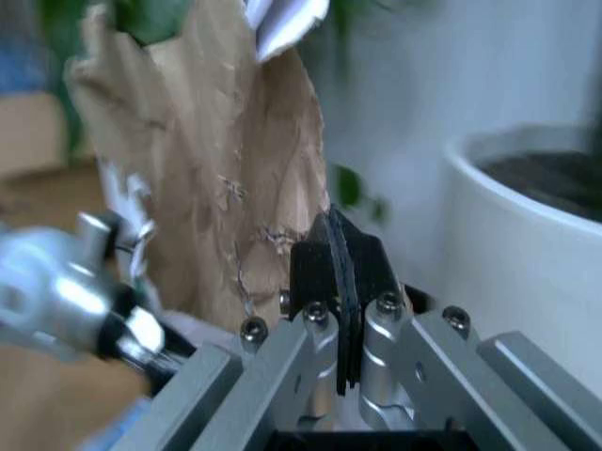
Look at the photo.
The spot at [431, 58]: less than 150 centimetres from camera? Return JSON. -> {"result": true}
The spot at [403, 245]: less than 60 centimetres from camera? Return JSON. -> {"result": false}
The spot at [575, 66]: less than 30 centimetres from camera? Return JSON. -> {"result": false}
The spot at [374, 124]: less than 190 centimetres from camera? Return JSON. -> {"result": true}
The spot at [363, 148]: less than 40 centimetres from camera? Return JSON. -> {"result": false}
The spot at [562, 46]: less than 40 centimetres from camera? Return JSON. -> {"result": false}
